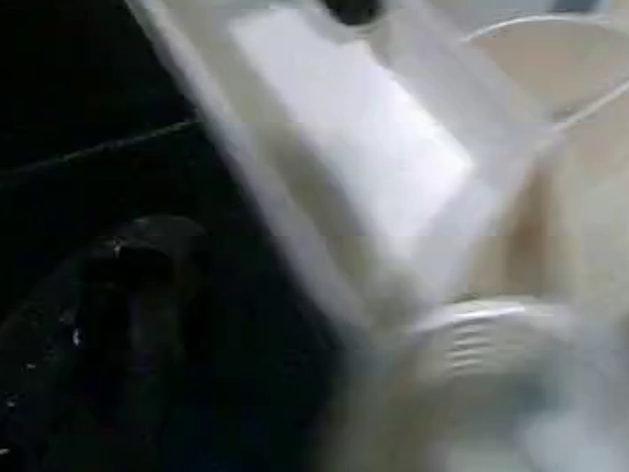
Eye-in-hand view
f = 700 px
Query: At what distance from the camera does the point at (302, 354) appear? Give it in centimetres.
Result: Around 16.8 cm.
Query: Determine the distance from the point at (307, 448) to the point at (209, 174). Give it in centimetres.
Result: Around 7.7 cm.
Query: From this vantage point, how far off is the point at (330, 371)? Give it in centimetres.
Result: Around 16.5 cm.
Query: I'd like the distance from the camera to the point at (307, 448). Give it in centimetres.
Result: Around 15.6 cm.
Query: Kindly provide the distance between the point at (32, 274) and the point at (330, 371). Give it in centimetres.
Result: Around 8.0 cm.
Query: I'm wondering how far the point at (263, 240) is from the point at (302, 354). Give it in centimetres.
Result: Around 3.2 cm.
